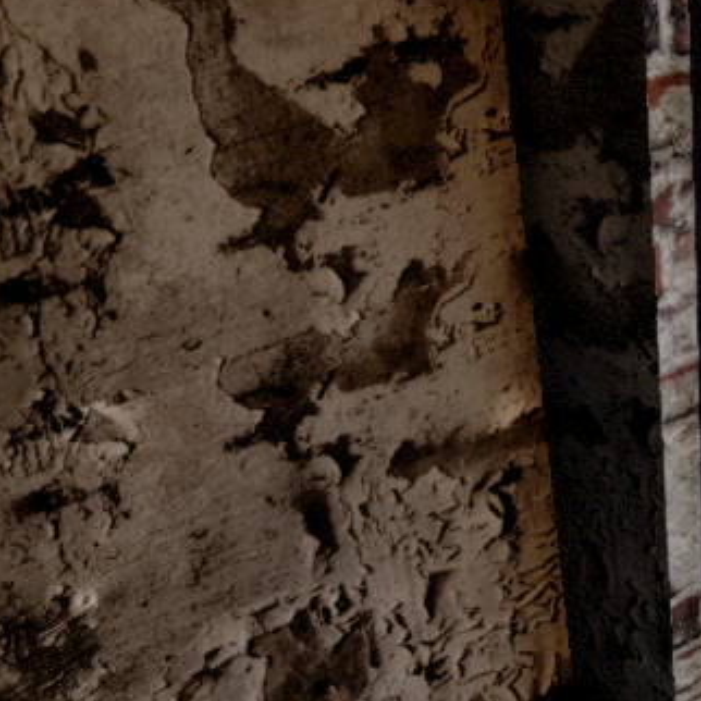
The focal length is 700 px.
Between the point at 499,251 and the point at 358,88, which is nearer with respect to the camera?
the point at 358,88

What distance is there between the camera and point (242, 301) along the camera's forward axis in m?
1.73

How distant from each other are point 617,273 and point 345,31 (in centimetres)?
88

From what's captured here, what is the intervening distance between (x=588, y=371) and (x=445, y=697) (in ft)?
4.04

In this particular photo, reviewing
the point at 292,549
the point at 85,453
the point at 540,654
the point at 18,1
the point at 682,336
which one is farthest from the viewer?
the point at 540,654

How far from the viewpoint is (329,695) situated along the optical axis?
223 centimetres

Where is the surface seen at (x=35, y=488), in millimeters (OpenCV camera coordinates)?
(-770, 336, 1623)

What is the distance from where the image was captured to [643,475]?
1981mm

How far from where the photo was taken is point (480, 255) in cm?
201

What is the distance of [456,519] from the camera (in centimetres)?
225

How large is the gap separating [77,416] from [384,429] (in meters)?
0.86

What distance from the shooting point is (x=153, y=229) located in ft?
5.17

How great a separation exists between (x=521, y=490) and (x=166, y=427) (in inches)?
46.9

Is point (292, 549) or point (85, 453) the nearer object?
point (85, 453)

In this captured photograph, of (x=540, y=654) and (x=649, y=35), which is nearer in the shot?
(x=649, y=35)

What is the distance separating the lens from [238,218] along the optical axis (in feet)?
5.46

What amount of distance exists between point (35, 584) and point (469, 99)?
1.67m

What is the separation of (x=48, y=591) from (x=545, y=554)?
5.21ft

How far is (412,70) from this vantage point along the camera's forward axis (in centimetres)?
176

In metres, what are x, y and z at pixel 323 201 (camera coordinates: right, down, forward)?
(-0.08, -0.38, 1.75)

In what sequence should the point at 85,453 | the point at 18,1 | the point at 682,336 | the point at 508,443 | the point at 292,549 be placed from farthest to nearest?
the point at 508,443 → the point at 292,549 → the point at 682,336 → the point at 85,453 → the point at 18,1

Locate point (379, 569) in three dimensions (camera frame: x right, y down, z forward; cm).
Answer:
(7, 66, 217)

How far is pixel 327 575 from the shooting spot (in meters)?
2.09
